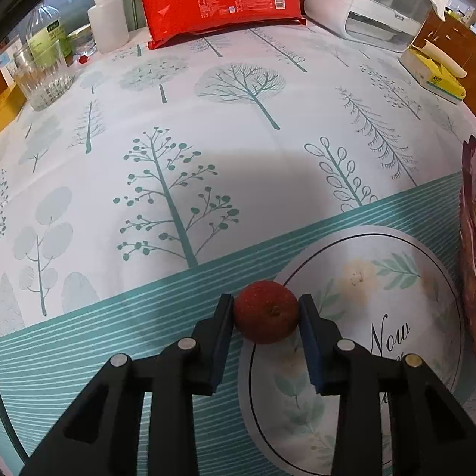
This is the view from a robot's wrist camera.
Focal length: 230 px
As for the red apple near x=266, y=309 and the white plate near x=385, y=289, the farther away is the white plate.
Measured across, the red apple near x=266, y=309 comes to 3.1 centimetres.
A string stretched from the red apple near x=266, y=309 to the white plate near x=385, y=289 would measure 9.5 centimetres.
